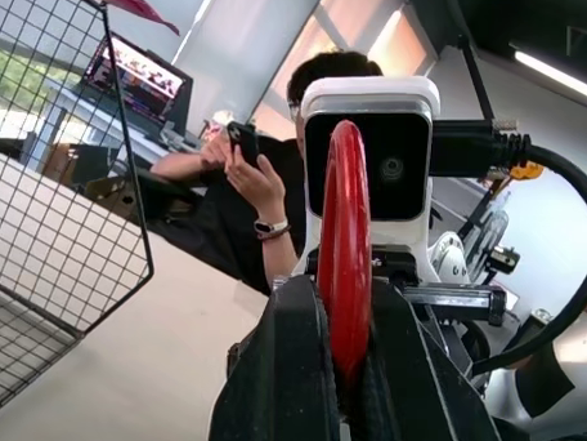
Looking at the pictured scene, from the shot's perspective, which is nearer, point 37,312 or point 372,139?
point 372,139

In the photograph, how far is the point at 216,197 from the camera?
46.40 inches

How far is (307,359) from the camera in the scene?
6.6 cm

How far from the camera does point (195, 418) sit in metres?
0.331

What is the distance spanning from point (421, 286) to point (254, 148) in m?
0.799

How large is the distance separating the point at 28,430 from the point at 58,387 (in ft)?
0.137

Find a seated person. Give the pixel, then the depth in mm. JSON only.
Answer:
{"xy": [258, 197], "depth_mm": 968}

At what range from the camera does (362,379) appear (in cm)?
7.0

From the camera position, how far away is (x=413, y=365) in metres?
0.066

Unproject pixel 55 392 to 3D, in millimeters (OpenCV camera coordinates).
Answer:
(-137, 99, 284)

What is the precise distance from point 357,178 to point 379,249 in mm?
127

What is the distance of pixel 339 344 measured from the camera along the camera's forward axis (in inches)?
2.80

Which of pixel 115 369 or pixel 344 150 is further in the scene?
pixel 115 369

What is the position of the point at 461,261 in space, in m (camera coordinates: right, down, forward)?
(0.089, 0.022, 0.270)

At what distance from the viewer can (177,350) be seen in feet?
1.309

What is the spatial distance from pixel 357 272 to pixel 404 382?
0.016 meters

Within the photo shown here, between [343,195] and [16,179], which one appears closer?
[343,195]

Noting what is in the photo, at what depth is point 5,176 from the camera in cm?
53.4
